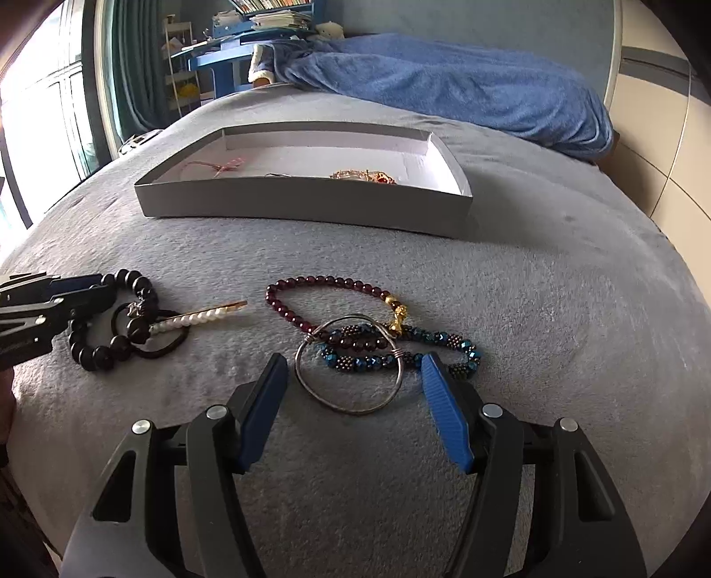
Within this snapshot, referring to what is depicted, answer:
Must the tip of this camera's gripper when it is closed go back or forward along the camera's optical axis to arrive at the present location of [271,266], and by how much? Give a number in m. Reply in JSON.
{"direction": "forward", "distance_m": 0.036}

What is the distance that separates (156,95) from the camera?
1.206m

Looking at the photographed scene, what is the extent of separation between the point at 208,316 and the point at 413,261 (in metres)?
0.129

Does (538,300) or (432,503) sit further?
(538,300)

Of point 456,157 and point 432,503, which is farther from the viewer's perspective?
point 456,157

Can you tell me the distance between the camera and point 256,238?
0.604 ft

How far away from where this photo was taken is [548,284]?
16.9 cm

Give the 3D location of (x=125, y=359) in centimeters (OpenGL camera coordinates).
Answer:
(-12.2, -3.6, -10.7)

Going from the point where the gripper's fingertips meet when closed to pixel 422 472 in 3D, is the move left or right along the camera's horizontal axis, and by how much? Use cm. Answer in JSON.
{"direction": "right", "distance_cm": 2.7}

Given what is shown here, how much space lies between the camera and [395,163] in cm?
29.0

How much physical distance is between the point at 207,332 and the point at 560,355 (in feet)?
0.660

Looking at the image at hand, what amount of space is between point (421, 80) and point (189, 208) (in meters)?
0.890

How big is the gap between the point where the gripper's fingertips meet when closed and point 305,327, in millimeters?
30

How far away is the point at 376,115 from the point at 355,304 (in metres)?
0.531

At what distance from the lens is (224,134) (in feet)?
1.017

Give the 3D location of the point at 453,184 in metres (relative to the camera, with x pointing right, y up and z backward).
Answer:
(0.090, 0.095, -0.217)

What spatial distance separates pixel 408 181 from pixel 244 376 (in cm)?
23.2

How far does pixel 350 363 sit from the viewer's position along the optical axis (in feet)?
0.391

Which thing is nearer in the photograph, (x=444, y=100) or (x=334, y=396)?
(x=334, y=396)

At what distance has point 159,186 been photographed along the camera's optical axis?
0.177 meters

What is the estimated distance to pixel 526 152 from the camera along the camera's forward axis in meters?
0.491

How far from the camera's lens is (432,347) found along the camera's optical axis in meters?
0.131

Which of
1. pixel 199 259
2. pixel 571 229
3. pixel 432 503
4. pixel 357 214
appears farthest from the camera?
pixel 571 229

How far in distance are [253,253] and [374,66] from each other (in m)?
0.980

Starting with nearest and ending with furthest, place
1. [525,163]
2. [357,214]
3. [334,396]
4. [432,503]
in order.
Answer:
[432,503] → [334,396] → [357,214] → [525,163]

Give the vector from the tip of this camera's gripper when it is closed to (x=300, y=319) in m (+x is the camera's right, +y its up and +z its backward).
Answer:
(-0.027, 0.023, -0.005)

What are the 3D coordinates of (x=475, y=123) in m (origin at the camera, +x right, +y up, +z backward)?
(0.399, 0.543, -0.698)
